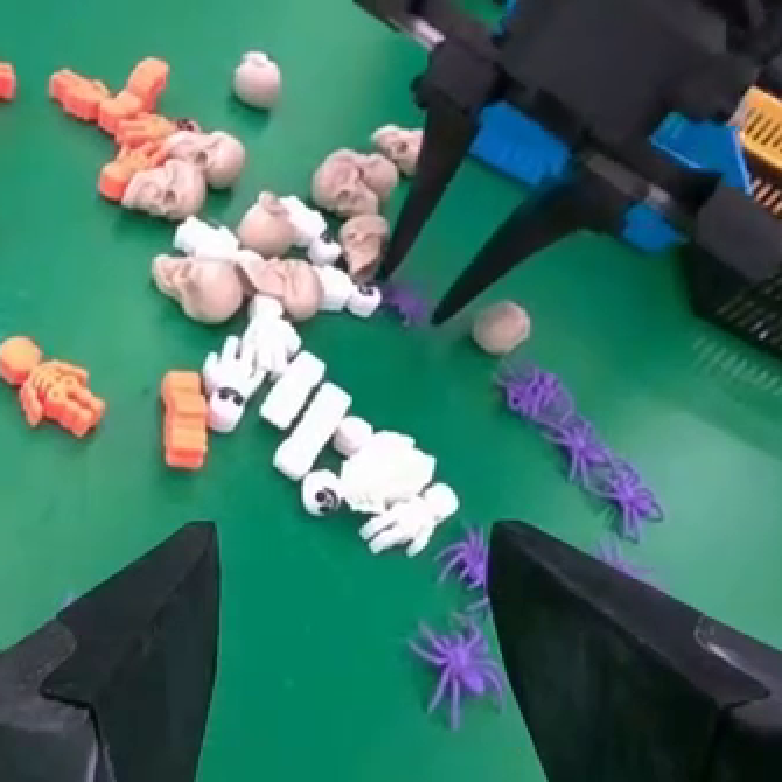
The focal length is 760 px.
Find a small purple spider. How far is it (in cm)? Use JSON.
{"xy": [575, 435], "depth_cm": 30.8}
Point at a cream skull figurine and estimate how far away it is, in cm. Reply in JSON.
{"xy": [166, 187], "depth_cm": 26.2}
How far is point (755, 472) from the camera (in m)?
0.356
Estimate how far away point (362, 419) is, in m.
0.266
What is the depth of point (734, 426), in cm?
37.4
